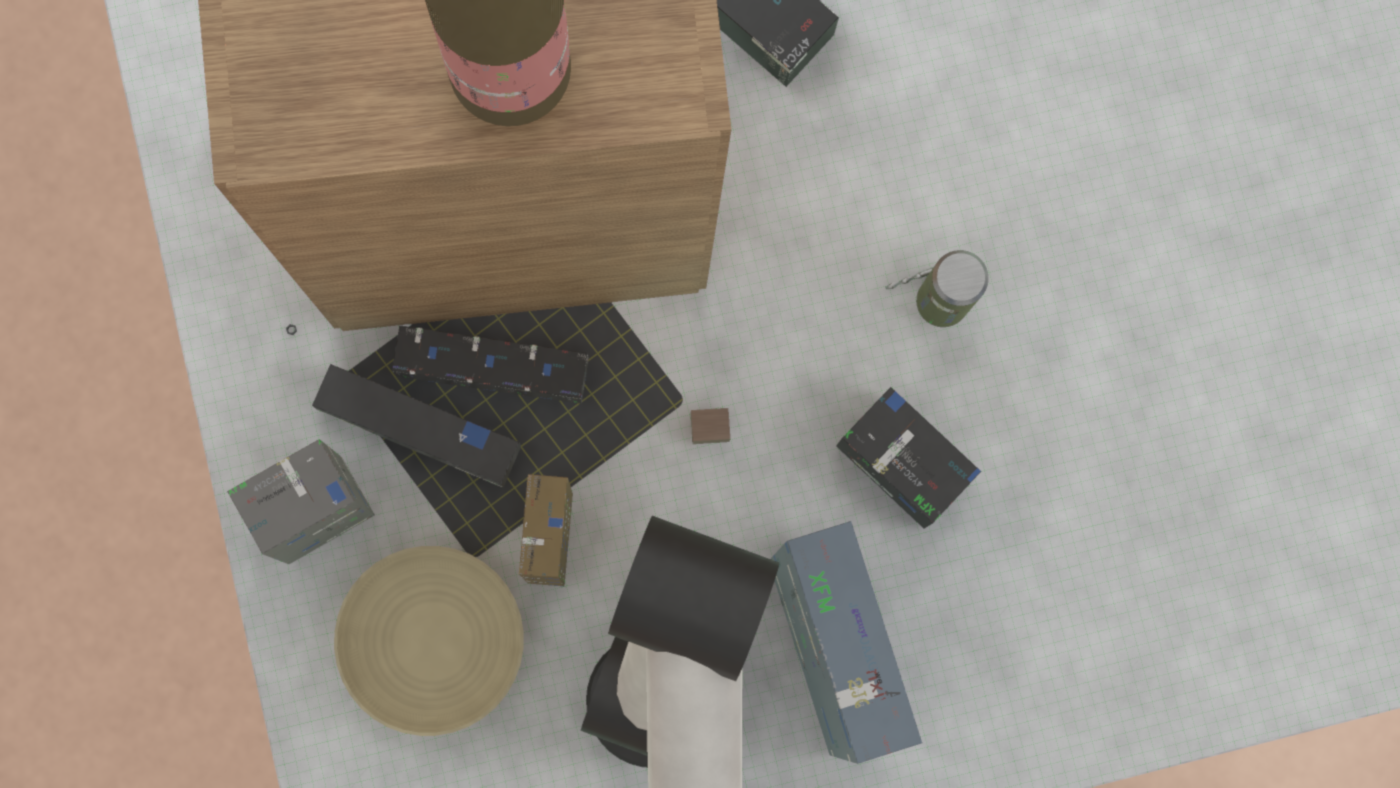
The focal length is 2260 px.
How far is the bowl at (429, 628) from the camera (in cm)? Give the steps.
Physical size ≈ 17.9 cm
Endpoints: (429, 546), (429, 735)
Size in the image = 735 − 546 = 189 px
Distance = focal length × physical size ÷ size in the image = 2260 × 17.9 ÷ 189 = 214.0 cm
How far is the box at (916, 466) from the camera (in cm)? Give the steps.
Physical size ≈ 11.8 cm
Endpoints: (863, 416), (953, 501)
Size in the image = √((953 − 863)² + (501 − 416)²) = 124 px
Distance = focal length × physical size ÷ size in the image = 2260 × 11.8 ÷ 124 = 215.1 cm
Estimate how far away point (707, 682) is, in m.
1.746
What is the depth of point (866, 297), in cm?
224.4
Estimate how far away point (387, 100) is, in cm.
161.1
